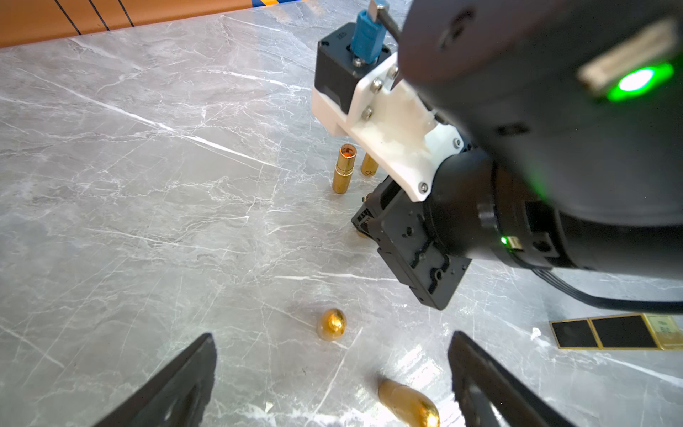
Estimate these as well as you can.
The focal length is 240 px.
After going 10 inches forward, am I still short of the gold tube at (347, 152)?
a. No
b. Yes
a
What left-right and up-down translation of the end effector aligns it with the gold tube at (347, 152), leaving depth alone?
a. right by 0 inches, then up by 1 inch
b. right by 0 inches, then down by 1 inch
a
